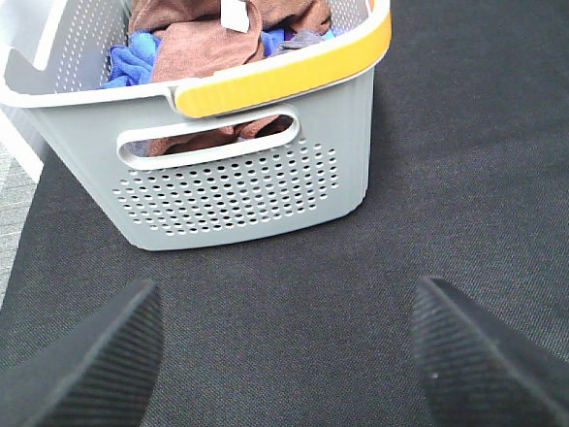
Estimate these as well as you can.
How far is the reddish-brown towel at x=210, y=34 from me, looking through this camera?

Its depth is about 46.3 cm.

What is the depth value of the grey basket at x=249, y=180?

It's 36.3 cm away.

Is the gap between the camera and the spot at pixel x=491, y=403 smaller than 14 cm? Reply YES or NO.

YES.

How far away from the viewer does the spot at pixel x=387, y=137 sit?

Looks like 49.2 cm.

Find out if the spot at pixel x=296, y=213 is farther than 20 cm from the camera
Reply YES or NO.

YES.

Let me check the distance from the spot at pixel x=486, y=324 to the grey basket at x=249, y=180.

About 28.1 cm.

